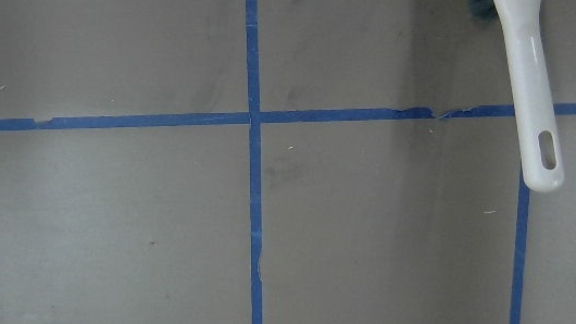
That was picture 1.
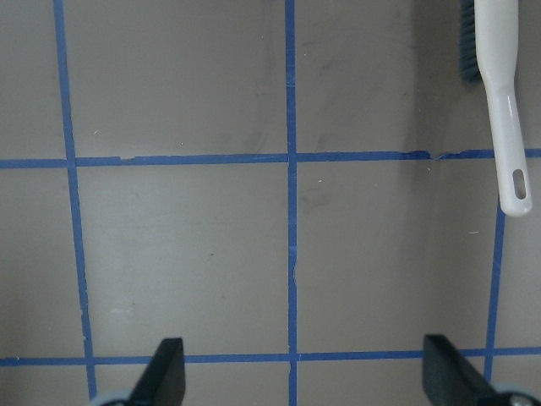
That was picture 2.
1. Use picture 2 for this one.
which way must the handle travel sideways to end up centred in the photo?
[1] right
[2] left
2
